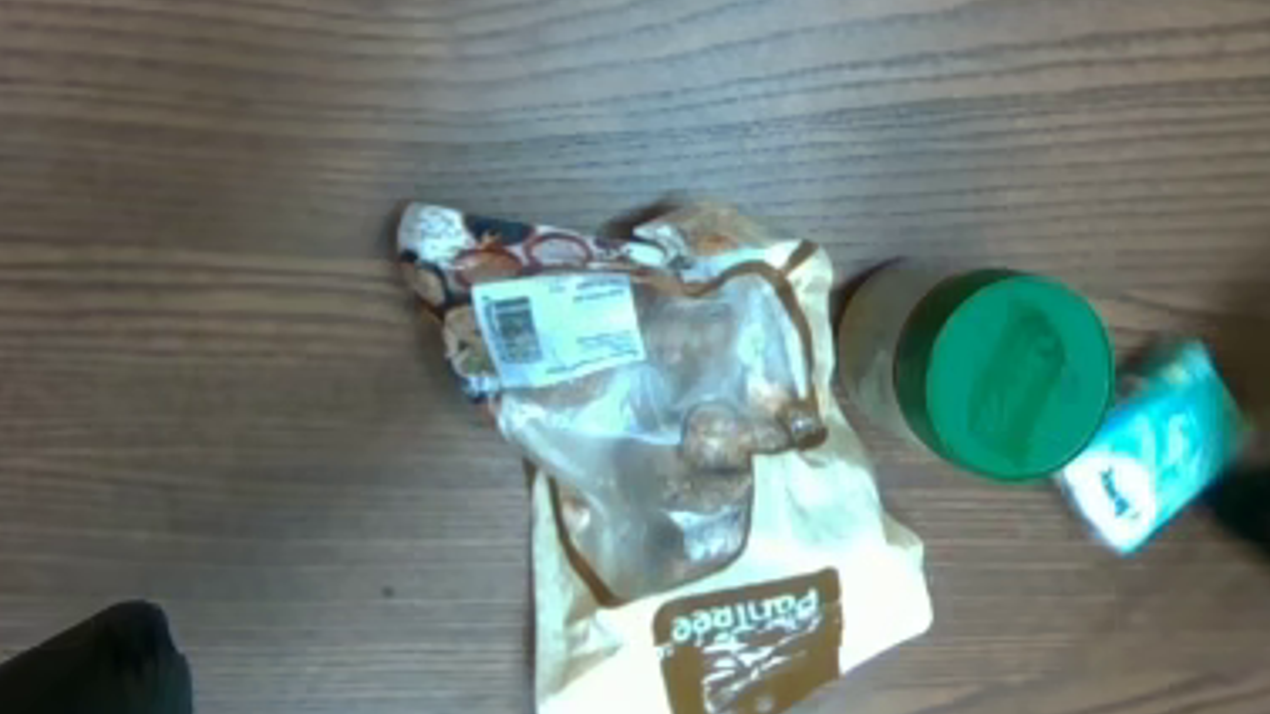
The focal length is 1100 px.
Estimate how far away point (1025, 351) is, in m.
0.343
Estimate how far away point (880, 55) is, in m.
0.410
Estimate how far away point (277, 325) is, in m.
0.366
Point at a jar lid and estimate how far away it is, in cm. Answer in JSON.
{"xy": [1002, 348], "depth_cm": 34.1}
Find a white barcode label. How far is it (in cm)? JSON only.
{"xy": [554, 318], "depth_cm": 34.6}
